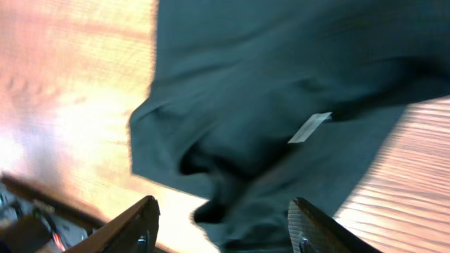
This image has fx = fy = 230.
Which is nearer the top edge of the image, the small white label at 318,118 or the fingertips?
the small white label at 318,118
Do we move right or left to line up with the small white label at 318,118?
right
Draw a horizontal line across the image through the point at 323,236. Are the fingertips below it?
no
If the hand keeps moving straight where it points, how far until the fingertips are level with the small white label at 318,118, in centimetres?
about 11.3 cm
